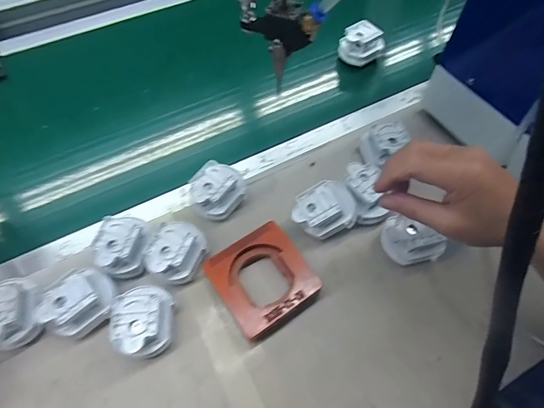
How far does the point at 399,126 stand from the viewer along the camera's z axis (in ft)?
1.57

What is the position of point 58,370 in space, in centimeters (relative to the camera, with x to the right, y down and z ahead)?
(-22.6, 17.6, 38.8)

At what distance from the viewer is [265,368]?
386mm

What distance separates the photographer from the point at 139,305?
369mm

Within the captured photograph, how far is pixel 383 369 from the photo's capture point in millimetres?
386

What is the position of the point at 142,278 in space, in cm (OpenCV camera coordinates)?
(-15.2, 8.7, 43.1)

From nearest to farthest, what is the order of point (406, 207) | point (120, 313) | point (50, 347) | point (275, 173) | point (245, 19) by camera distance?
point (245, 19) → point (406, 207) → point (120, 313) → point (50, 347) → point (275, 173)

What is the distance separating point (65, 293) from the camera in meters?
0.37

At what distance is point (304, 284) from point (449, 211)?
168 millimetres

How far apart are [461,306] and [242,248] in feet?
0.85

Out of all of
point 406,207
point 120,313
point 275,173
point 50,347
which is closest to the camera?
point 406,207

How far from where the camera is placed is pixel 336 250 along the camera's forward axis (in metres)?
0.47

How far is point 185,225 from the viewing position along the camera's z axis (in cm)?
41.6

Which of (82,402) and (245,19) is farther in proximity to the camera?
(82,402)

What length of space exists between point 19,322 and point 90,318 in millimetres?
66

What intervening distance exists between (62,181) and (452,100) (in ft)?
1.76

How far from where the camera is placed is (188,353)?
0.39 meters

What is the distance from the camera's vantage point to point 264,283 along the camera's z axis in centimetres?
42.8

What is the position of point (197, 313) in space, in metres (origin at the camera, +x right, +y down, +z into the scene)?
(-0.083, 0.122, 0.408)

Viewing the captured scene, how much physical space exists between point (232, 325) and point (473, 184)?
27.5 centimetres

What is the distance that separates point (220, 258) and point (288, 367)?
13.7 centimetres

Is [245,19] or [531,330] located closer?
[245,19]
